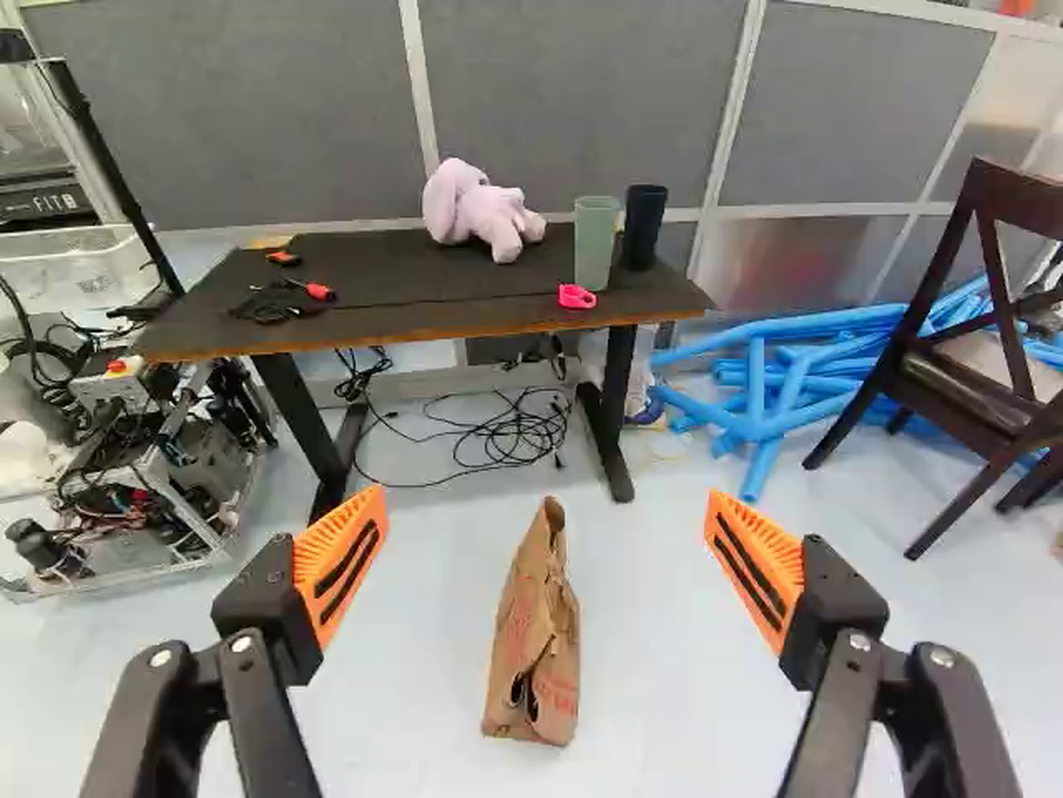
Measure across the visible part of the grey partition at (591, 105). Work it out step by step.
Actual span ≈ 80.3 cm
Edge pixels: (434, 105), (723, 105)
Span in pixels = 723 − 434 = 289 px
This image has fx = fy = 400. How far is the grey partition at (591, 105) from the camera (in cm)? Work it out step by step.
Distance = focal length × actual span / span in pixels = 400 × 80.3 / 289 = 111.1 cm
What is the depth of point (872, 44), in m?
1.063
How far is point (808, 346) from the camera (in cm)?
158.7
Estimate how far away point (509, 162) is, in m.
1.129
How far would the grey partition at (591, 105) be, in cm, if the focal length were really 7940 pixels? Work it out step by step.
Distance = focal length × actual span / span in pixels = 7940 × 80.3 / 289 = 2206.2 cm
